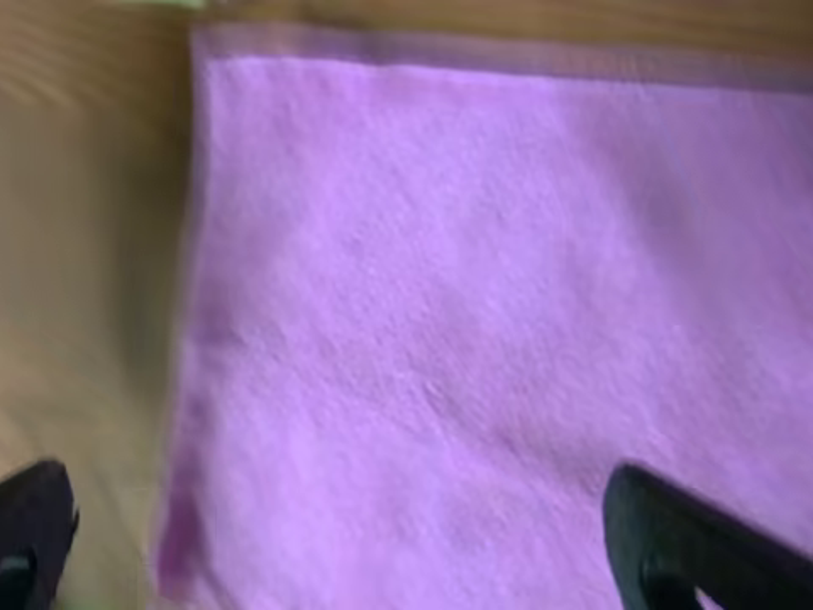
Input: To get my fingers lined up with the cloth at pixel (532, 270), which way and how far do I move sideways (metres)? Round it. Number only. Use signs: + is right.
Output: 0.08
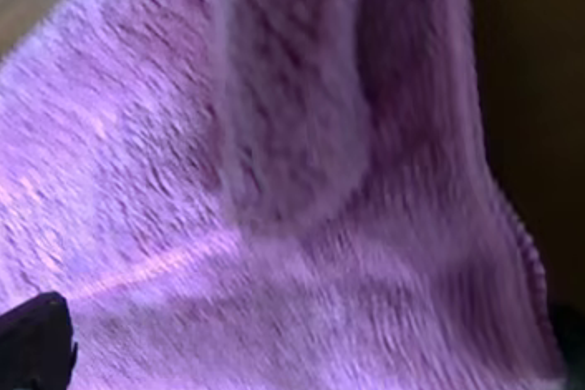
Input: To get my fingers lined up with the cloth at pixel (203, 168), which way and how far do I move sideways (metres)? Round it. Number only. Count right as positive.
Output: -0.02
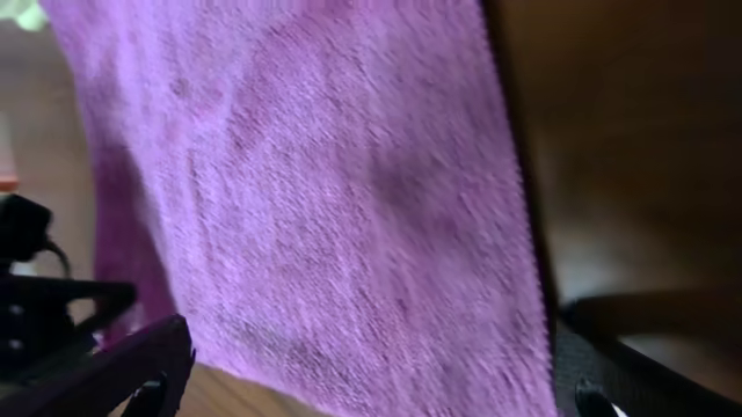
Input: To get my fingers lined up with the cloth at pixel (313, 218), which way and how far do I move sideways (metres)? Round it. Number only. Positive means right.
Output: -0.02
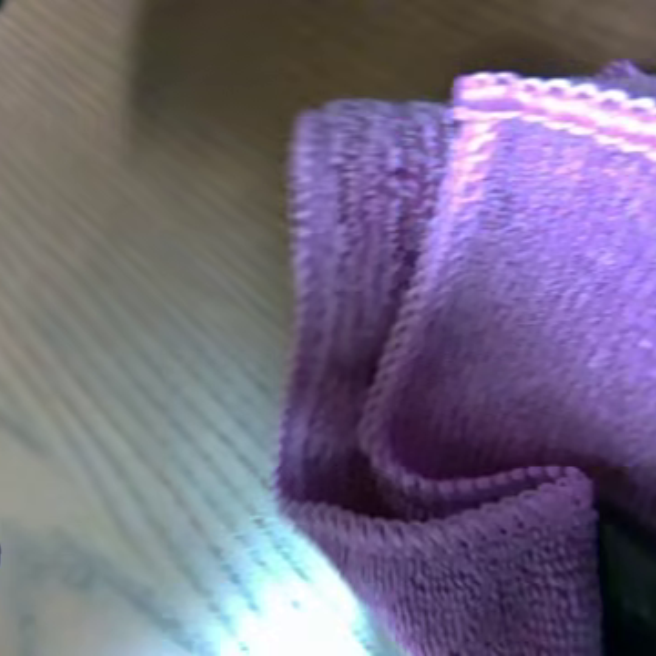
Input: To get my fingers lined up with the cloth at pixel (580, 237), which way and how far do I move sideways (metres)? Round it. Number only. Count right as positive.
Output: 0.05
